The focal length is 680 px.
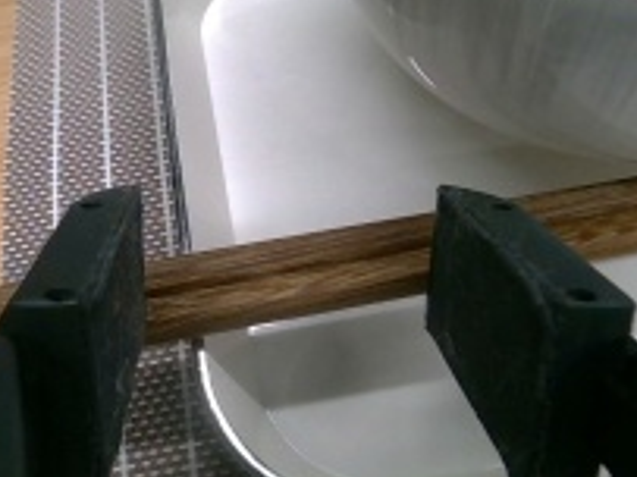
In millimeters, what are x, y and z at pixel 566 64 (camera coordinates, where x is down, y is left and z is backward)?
(-23, -32, -92)

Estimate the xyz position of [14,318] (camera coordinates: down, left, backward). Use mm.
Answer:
(8, 31, -67)

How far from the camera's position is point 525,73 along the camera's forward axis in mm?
97

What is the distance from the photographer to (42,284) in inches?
2.81

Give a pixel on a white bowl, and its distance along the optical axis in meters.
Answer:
(622,29), 0.084 meters

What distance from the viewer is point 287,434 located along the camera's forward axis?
12.4 centimetres

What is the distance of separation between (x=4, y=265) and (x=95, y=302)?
86mm

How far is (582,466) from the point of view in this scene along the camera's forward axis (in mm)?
78

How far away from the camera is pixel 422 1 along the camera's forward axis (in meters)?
0.098

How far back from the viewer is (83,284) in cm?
7.1

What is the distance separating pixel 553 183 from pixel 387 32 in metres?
0.053

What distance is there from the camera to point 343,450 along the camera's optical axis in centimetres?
12.2

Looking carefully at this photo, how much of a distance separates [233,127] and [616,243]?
0.086 metres

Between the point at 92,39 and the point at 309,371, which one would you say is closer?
the point at 309,371

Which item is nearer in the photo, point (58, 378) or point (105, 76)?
point (58, 378)

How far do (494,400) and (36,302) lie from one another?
0.053m

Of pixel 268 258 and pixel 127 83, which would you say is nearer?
pixel 268 258

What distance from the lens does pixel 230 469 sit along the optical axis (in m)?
0.123

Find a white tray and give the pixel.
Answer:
(249,76)
